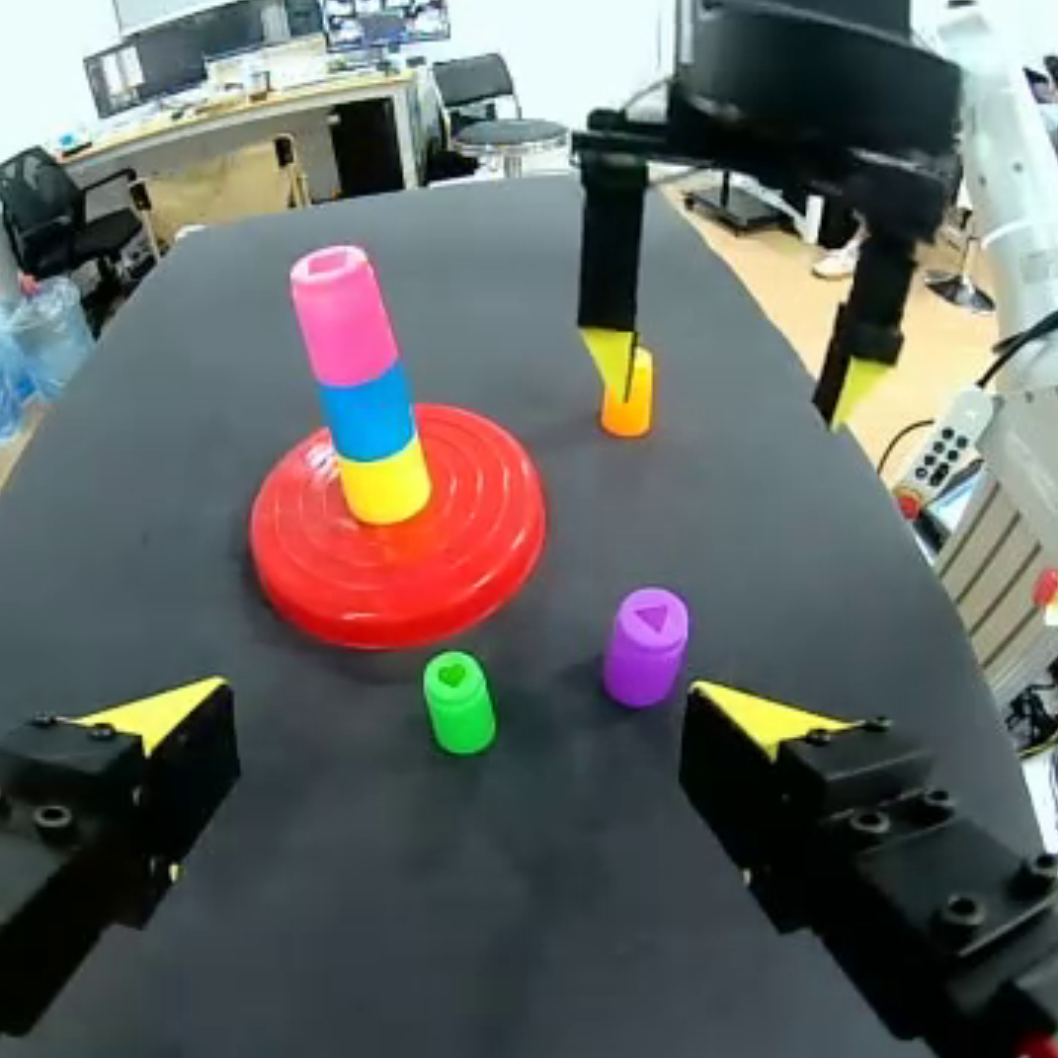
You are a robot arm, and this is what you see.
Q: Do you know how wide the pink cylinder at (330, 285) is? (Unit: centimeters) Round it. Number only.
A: 4
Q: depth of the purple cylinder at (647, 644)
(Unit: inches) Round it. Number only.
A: 9
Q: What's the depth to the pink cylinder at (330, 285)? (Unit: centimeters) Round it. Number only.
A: 25
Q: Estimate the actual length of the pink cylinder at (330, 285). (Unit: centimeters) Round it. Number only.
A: 6
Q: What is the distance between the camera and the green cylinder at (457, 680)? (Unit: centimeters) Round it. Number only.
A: 24
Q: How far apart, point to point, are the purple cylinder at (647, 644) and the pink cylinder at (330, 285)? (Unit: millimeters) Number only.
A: 197
